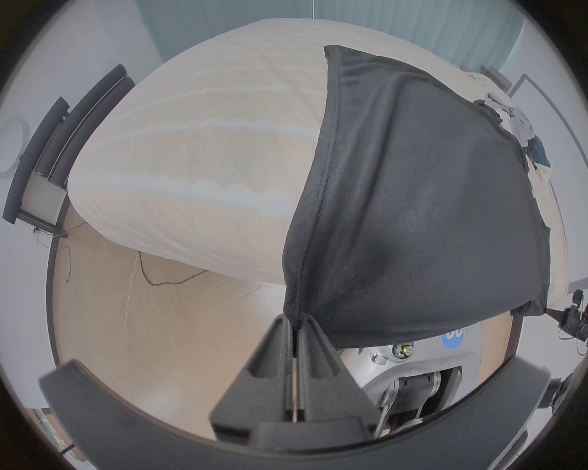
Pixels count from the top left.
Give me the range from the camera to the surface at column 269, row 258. 0.117 m
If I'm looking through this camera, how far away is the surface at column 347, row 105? 0.130 m
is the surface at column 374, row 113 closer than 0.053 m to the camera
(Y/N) N
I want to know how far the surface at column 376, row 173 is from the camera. 0.115 m
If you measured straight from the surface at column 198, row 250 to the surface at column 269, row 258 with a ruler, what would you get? 0.070 m
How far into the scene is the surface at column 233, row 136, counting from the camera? 0.127 m
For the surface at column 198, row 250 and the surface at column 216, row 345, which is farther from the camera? the surface at column 216, row 345
